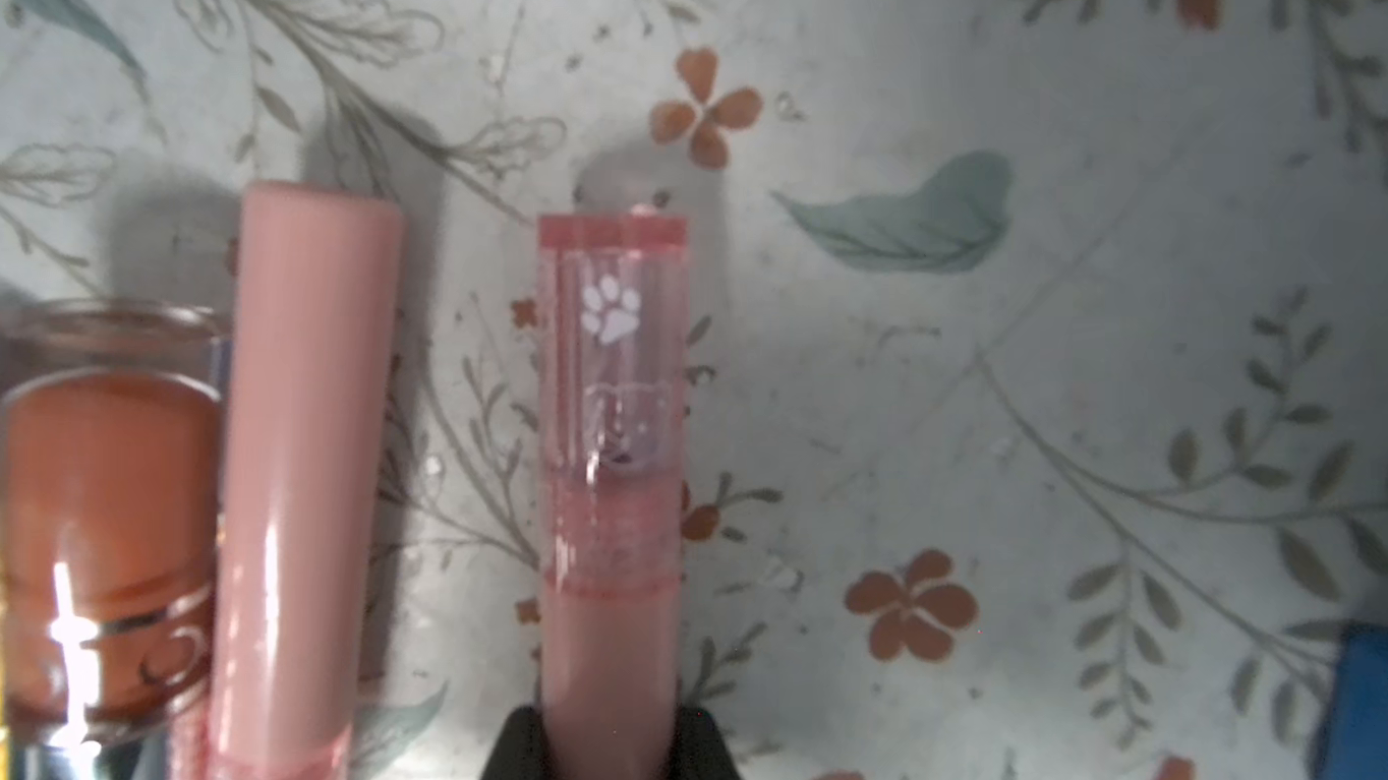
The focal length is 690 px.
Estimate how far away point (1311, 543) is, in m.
0.091
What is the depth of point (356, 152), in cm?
8.2
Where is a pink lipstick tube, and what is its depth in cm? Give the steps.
Position in the image: (273, 701)
Opposite edges: (218, 581), (363, 591)
Size in the image = sqrt((363 - 218)^2 + (591 - 581)^2) = 145 px
Actual size ≈ 1.6 cm
Distance = focal length * actual size / size in the image = 690 * 1.6 / 145 = 7.6 cm
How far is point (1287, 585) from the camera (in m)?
0.092
